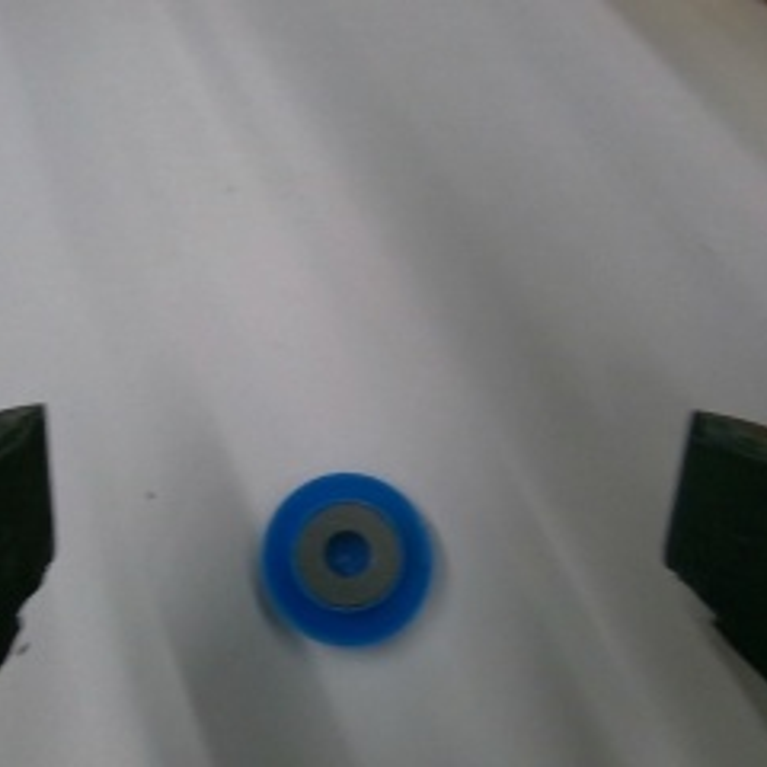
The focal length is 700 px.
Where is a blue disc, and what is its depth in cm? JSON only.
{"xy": [343, 544], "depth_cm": 12.1}
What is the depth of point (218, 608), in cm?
12.2
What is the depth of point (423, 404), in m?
0.135
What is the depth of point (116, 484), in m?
0.133
